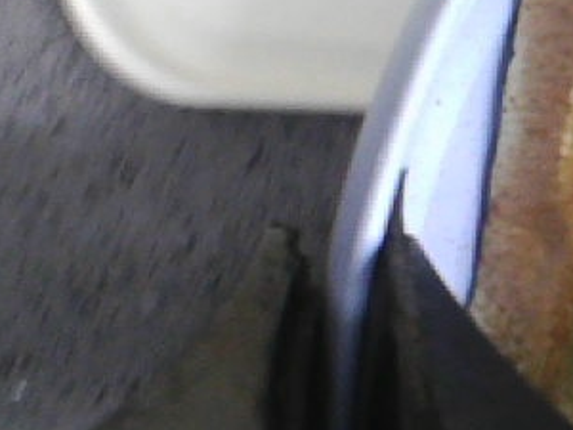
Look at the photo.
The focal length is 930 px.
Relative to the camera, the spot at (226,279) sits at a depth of 0.23 metres.
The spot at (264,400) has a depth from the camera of 0.08 metres.
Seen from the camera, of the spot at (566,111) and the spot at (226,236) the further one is the spot at (226,236).
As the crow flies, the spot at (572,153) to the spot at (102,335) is 0.11 metres.
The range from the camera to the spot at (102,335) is 0.21 metres.
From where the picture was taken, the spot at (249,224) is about 0.23 metres away.
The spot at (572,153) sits 0.15 metres from the camera.
